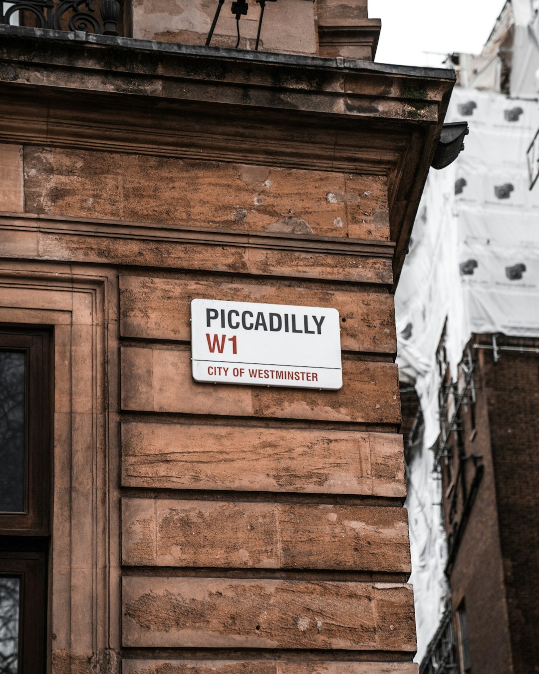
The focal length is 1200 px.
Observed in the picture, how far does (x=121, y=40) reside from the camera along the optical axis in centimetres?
836

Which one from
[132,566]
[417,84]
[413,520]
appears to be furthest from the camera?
[413,520]

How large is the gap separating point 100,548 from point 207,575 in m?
0.69

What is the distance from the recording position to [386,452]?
8.12 m

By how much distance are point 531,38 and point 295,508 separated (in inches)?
1010

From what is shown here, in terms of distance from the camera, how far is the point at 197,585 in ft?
24.4

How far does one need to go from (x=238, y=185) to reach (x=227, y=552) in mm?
2750

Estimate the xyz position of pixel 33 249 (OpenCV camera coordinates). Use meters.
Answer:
(-1.60, -0.59, 8.16)

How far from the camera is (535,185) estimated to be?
31609mm

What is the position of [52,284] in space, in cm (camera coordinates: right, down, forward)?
(-147, -36, 816)

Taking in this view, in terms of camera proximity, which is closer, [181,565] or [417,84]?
[181,565]

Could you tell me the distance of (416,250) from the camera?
3462 cm

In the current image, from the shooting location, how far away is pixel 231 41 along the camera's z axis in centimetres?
927

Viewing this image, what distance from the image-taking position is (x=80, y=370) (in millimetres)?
7926

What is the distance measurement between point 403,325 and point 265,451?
1058 inches

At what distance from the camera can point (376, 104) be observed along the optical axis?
29.2ft

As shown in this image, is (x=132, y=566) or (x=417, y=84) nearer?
(x=132, y=566)

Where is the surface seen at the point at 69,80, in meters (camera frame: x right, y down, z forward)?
(-1.39, -1.78, 8.33)

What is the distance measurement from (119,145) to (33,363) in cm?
176

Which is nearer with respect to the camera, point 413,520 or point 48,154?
point 48,154

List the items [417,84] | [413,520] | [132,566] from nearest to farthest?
1. [132,566]
2. [417,84]
3. [413,520]

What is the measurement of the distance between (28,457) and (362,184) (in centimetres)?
324

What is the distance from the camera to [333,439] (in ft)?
26.5
